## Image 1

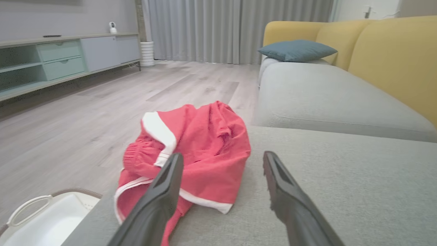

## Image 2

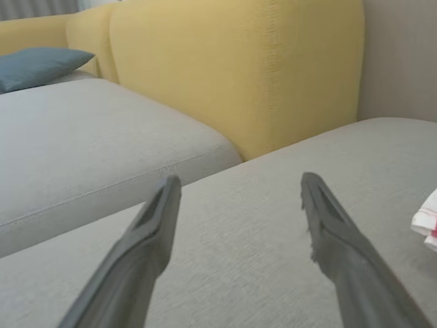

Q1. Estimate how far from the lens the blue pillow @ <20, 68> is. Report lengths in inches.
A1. It's roughly 55.2 inches from the lens.

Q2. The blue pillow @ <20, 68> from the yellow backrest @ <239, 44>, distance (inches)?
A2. Around 48.8 inches, point to point.

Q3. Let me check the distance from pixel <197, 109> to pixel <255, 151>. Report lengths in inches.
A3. Estimated: 9.3 inches.

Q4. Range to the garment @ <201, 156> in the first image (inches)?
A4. About 11.1 inches from the camera.

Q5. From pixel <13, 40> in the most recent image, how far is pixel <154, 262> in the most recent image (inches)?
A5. Looks like 111.8 inches.

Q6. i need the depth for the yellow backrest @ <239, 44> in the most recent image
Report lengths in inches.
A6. About 23.9 inches from the camera.

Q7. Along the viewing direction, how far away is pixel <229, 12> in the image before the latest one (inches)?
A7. About 139.3 inches from the camera.

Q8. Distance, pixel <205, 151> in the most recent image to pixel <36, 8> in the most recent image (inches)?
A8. They're about 132.0 inches apart.

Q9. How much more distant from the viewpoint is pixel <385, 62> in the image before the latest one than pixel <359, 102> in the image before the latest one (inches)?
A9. Pixel <385, 62> in the image before the latest one is 12.9 inches farther back.

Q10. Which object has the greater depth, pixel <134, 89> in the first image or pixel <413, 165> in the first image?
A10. I think pixel <134, 89> in the first image.

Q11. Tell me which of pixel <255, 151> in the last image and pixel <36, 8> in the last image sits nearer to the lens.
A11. Going with pixel <255, 151> in the last image.

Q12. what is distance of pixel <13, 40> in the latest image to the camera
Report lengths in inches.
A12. 90.6 inches from the camera.

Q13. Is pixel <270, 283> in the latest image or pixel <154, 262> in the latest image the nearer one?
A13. Pixel <154, 262> in the latest image is in front.

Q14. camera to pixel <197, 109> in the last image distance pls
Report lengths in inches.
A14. 32.8 inches from the camera.

